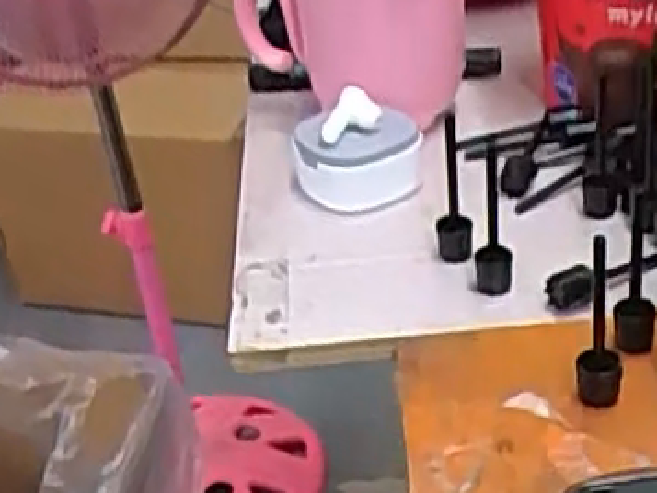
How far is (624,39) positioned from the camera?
53.9 centimetres

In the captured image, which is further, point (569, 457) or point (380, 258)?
point (380, 258)

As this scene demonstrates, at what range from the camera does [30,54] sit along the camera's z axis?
3.727ft

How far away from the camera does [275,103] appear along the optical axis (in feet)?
2.15

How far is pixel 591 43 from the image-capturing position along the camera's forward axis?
0.55 m

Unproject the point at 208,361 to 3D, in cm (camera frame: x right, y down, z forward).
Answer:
(-16.7, 16.2, 168.6)

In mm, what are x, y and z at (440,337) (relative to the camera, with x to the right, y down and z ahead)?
(42, 34, 450)

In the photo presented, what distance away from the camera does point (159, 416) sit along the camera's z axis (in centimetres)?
87.4

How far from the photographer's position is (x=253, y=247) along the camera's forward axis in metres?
0.52

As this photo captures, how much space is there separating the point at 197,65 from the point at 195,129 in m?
0.09

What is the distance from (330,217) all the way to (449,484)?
18.6 centimetres

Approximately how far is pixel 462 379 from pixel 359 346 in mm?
50

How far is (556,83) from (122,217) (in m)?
0.76

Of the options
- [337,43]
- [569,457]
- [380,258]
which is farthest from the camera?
[337,43]

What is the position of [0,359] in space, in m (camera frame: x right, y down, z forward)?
(-0.247, 0.086, 0.916)

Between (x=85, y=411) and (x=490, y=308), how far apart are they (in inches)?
18.59

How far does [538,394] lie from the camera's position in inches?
15.97

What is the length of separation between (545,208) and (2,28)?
0.70 metres

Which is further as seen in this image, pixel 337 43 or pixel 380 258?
pixel 337 43

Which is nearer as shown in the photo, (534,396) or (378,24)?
(534,396)

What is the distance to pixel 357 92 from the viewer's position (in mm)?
540

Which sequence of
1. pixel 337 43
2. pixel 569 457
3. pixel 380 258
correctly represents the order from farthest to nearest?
pixel 337 43 → pixel 380 258 → pixel 569 457

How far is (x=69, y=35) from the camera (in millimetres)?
1128
